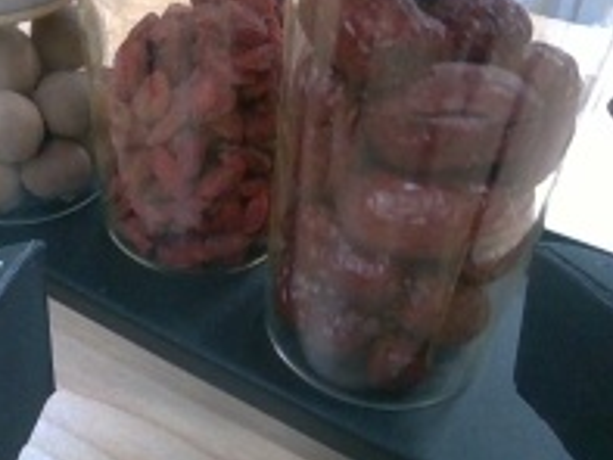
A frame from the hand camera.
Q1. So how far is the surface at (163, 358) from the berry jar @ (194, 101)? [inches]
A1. 3.7 in

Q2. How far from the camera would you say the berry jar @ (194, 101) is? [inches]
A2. 7.9 in

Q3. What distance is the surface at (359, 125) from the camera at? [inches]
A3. 6.4 in

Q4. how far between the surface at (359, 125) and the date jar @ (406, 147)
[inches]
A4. 0.5 in

